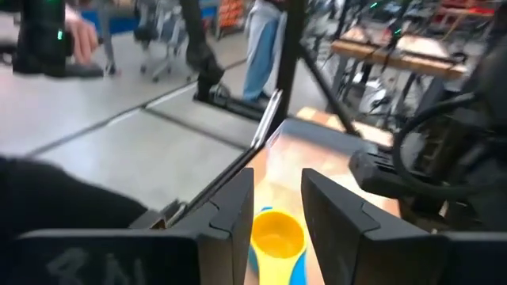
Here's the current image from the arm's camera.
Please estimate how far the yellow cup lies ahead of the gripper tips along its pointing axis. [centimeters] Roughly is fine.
22 centimetres along the approach axis.
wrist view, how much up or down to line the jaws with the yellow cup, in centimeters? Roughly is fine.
A correction of 20 centimetres down.
